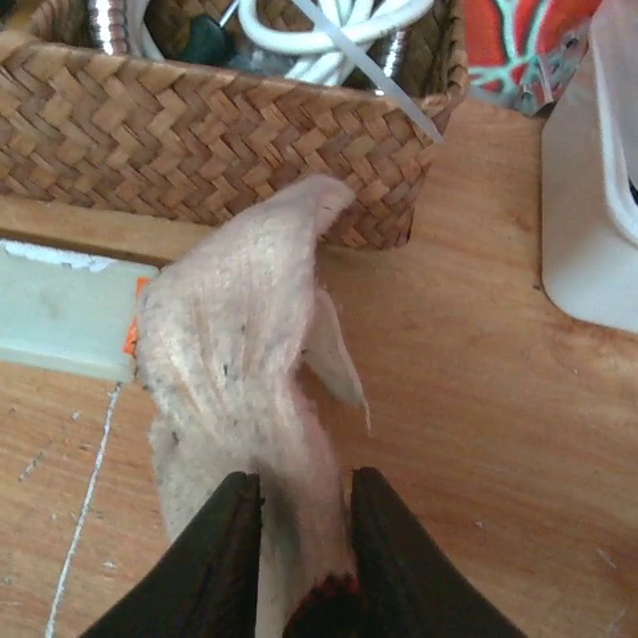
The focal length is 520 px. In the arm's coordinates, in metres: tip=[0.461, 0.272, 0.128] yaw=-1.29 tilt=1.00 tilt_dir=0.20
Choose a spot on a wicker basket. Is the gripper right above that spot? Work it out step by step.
Wicker basket: at (37, 116)
Where the gripper would land: (306, 494)
Gap right in the picture ≈ -0.098 m
Gap up in the picture ≈ 0.143 m
Picture right, in the arm's axes = (cos(yaw), sin(yaw)) = (cos(-1.29), sin(-1.29)) = (0.277, -0.961)
Picture up, in the arm's axes = (-sin(yaw), cos(yaw)) = (0.961, 0.277)
Move = gap right × picture right + gap up × picture up = -0.098 × (0.277, -0.961) + 0.143 × (0.961, 0.277) = (0.110, 0.134) m
Target = tip + move = (0.461, 0.272) + (0.110, 0.134) = (0.571, 0.406) m
Distance to move = √(0.110² + 0.134²) = 0.173 m
Lined up (within 0.02 m)? 0.173 ≥ 0.02, so no
